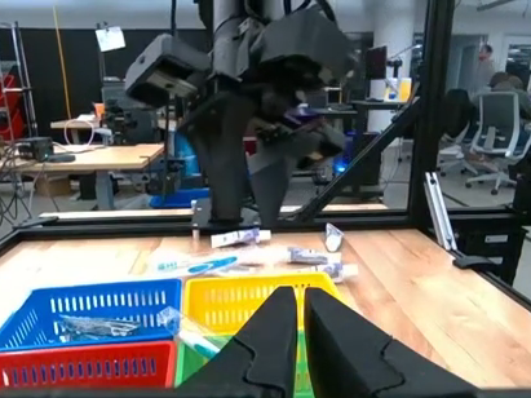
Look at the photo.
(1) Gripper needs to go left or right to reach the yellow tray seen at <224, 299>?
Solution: I'd say left.
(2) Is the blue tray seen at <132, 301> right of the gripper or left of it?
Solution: Left, that's it.
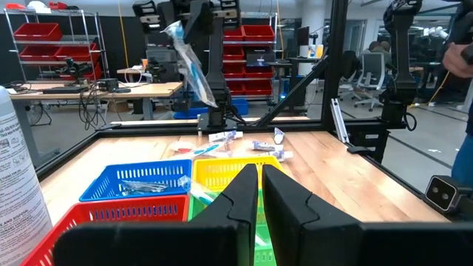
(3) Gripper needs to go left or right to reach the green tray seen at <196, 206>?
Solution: I'd say left.
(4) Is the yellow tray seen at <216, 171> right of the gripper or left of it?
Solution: Left, that's it.
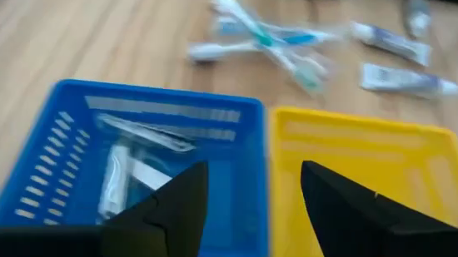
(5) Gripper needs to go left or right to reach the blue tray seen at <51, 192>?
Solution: I'd say left.
